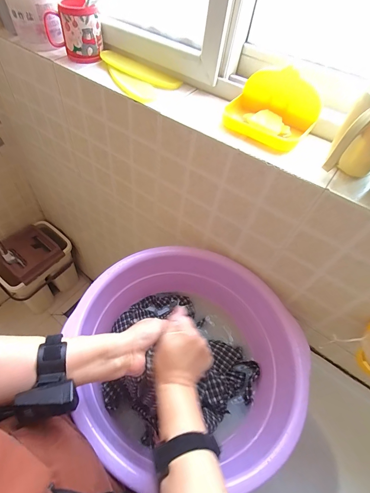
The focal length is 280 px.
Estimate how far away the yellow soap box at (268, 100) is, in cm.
44.6
